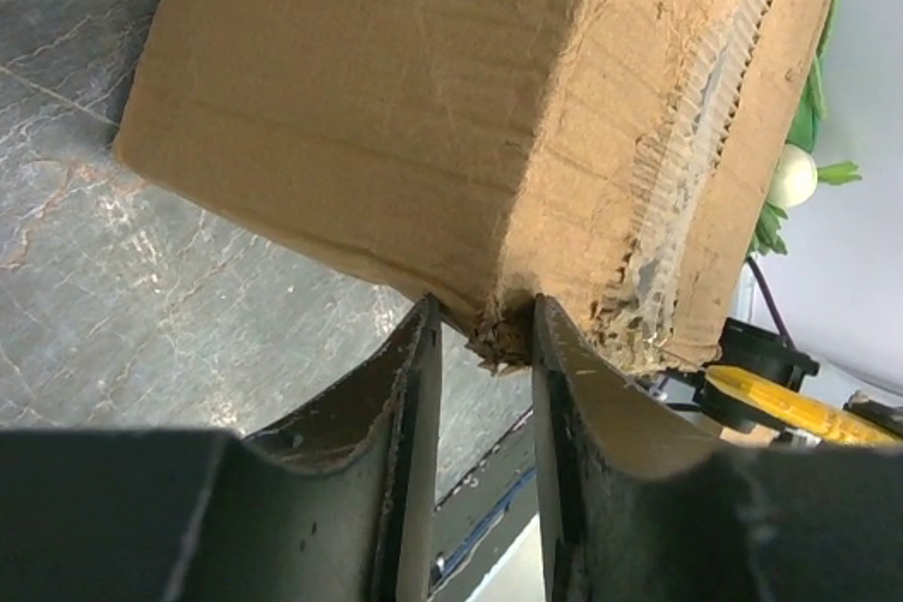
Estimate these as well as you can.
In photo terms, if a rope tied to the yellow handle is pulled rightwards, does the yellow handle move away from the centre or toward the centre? Away from the centre.
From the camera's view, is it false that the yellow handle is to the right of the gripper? No.
